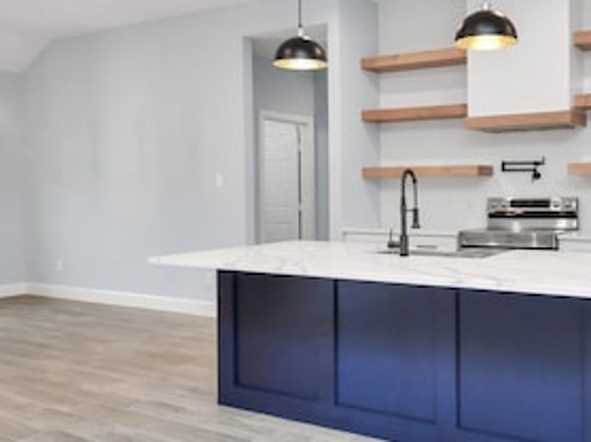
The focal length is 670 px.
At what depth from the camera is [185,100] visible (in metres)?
6.54

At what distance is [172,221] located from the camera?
22.1 feet

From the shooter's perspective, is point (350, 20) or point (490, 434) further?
point (350, 20)

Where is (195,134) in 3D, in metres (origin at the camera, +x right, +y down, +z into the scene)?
(-0.89, -0.82, 6.47)

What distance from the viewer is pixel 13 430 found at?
3.74 m

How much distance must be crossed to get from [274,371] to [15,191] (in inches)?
220

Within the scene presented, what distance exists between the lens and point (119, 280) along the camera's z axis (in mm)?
7263

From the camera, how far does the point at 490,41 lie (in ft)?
9.90

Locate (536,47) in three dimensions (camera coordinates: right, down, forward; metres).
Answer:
(1.74, -1.26, 4.55)

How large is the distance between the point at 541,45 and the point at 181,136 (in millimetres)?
3519

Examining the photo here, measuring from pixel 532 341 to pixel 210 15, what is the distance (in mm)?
4707

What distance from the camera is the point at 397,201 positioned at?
587 cm

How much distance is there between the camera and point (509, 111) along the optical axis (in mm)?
4708

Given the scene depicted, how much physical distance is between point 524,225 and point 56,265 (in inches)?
208

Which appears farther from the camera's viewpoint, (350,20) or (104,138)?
(104,138)

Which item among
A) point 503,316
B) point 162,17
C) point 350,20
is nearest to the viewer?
point 503,316

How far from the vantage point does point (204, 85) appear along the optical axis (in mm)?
6375

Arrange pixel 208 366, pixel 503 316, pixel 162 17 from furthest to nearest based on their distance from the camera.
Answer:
1. pixel 162 17
2. pixel 208 366
3. pixel 503 316

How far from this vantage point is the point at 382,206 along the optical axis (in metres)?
5.92

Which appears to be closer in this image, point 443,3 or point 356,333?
point 356,333

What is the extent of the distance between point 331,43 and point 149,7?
1.88 m

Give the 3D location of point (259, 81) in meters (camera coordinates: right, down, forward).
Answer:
(-0.35, -1.48, 7.14)

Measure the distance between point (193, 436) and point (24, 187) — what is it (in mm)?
5617
